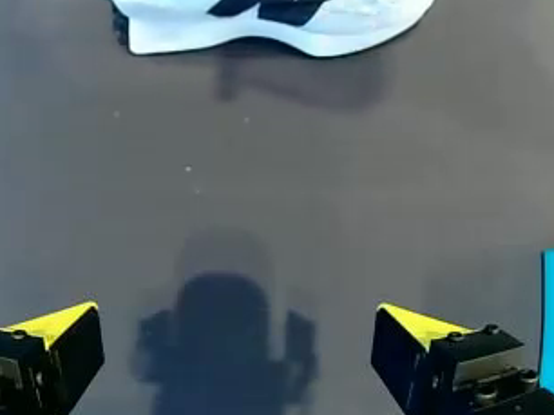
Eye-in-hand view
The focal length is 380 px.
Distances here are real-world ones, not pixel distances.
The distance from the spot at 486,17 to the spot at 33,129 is 47.6 cm.
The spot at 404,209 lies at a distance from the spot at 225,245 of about 14.5 cm.
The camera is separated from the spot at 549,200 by 32.1 cm.
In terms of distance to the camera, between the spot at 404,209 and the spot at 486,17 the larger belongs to the spot at 486,17.
